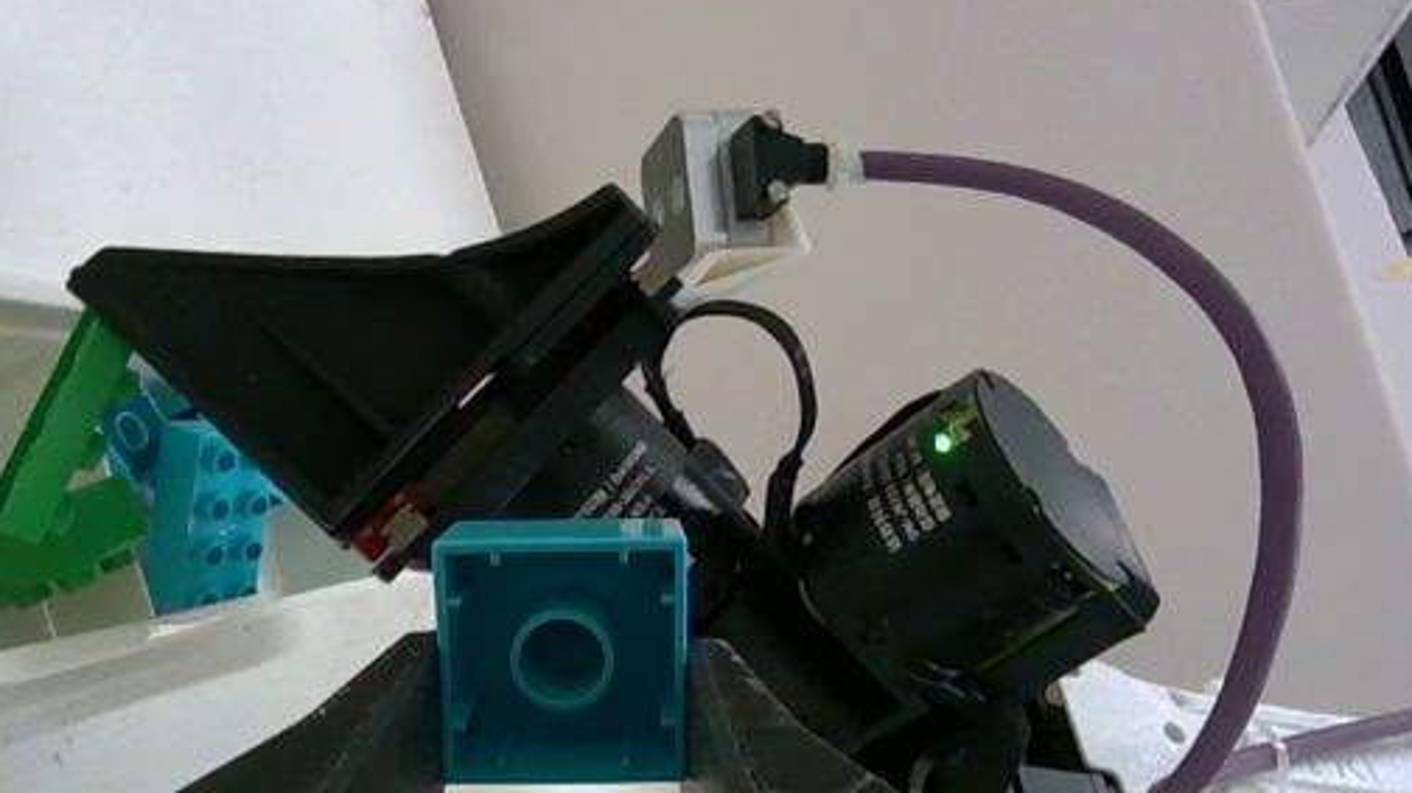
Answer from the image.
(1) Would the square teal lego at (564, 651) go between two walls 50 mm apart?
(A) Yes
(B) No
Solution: A
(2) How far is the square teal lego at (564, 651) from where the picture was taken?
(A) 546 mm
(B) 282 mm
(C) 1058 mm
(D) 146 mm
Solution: D
